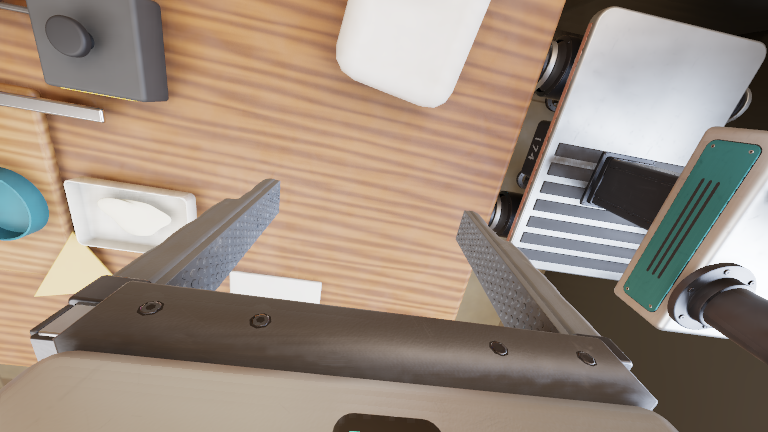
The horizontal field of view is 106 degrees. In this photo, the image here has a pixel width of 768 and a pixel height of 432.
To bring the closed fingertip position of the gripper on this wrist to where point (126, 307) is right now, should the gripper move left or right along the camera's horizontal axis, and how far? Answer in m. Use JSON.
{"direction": "left", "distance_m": 0.049}

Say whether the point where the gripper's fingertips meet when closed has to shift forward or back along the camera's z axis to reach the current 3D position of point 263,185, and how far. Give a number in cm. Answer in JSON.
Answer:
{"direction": "back", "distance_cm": 2.8}

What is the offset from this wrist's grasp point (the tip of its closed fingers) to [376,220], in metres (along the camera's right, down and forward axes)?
(-0.006, 0.012, 0.336)

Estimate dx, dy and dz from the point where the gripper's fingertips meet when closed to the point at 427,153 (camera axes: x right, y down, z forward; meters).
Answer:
(0.083, -0.103, 0.291)

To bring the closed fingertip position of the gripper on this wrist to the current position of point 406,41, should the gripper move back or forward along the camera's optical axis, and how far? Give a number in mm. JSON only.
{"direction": "forward", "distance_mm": 130}

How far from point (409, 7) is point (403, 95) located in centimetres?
9.2

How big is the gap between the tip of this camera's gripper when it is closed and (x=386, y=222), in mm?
338

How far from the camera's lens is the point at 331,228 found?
54.7cm

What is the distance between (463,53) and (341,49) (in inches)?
5.77

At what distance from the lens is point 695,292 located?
0.325 m

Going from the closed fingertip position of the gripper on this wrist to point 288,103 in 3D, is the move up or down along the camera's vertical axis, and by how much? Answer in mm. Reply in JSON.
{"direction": "up", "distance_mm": 174}

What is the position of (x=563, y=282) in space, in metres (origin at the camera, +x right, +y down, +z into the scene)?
(0.856, 0.317, 1.392)

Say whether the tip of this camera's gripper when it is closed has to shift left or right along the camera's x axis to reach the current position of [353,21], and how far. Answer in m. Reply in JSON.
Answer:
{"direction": "left", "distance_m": 0.026}

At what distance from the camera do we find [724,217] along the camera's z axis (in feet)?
1.015

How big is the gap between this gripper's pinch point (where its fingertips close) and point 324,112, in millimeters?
319

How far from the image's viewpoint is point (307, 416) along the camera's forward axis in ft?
0.163

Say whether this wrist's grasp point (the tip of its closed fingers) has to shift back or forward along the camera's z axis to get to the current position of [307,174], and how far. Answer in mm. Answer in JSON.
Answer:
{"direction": "forward", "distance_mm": 298}

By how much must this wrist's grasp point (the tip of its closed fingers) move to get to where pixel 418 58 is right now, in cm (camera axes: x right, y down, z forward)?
(4.9, -18.3, 13.7)

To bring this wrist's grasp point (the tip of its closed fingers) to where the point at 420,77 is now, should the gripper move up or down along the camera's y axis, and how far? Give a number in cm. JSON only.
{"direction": "up", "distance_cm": 16.4}

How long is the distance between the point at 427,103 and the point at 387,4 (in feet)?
0.382
